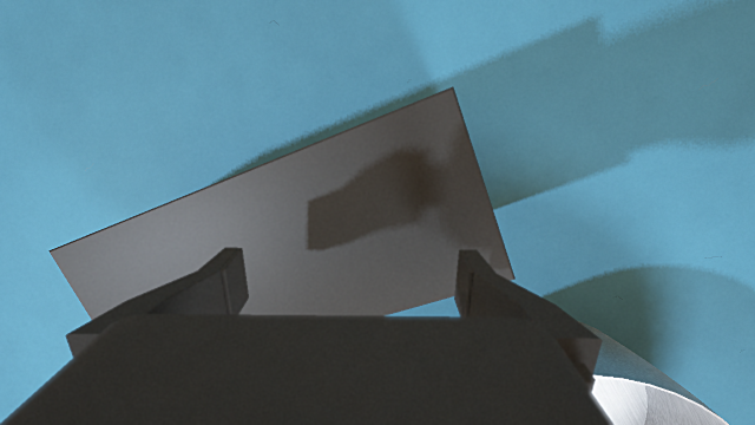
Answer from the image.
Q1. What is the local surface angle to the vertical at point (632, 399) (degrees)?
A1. 90 degrees

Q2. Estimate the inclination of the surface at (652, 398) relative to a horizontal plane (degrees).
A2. 76 degrees

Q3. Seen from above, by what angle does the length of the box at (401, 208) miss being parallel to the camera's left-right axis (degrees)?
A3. 21 degrees

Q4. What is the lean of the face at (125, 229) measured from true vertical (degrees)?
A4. 89 degrees

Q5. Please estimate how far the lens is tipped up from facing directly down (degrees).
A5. 17 degrees

